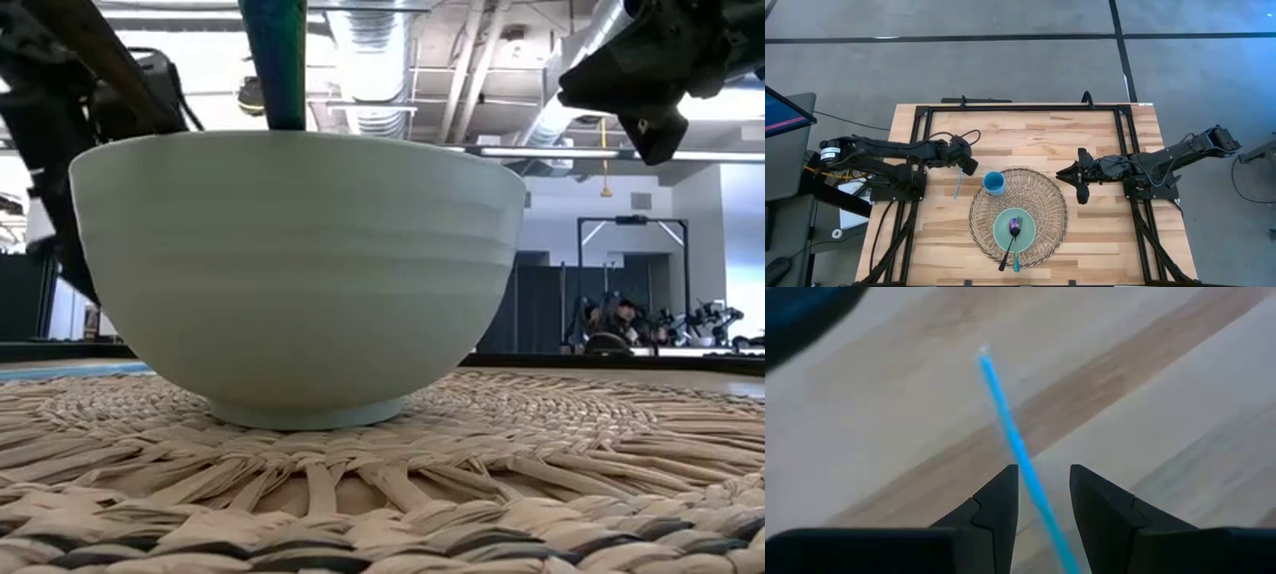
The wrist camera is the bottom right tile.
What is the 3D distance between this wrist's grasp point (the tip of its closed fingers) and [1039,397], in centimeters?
6.6

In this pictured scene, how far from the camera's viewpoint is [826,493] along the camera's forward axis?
159 millimetres

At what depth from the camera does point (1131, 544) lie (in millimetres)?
59

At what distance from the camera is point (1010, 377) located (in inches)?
6.53

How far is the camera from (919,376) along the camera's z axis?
6.69 inches

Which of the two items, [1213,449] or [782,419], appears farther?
[782,419]

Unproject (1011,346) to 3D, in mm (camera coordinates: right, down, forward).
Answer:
(-7, -56, 170)

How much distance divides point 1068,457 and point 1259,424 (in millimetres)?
113

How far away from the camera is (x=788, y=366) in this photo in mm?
177

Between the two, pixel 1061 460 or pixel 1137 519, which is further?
pixel 1061 460

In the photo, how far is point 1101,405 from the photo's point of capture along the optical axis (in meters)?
0.159

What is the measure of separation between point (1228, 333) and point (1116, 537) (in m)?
0.170

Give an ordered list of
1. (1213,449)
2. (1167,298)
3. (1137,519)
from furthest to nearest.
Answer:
(1167,298) → (1213,449) → (1137,519)

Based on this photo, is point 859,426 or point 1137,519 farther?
point 859,426

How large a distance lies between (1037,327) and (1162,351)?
8.1 centimetres

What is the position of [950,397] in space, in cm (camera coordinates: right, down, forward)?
(-4.6, -2.3, 16.6)

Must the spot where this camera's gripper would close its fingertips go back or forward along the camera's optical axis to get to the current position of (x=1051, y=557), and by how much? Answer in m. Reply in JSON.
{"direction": "forward", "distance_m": 0.034}

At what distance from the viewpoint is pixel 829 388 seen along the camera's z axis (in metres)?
0.172

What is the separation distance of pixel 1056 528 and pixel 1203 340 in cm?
15.0

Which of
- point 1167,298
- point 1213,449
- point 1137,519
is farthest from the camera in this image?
point 1167,298

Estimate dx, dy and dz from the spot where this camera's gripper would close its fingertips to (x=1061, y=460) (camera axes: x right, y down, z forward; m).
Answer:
(0.013, -0.003, 0.044)

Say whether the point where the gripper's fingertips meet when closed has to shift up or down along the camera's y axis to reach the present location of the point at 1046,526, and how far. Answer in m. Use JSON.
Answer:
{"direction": "down", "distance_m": 0.034}

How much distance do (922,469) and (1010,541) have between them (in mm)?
94

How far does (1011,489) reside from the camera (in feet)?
0.273

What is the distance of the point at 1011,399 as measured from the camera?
0.163 meters

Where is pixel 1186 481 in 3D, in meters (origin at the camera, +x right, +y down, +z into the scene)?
(0.094, 0.028, 0.147)

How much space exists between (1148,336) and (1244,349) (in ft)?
0.195
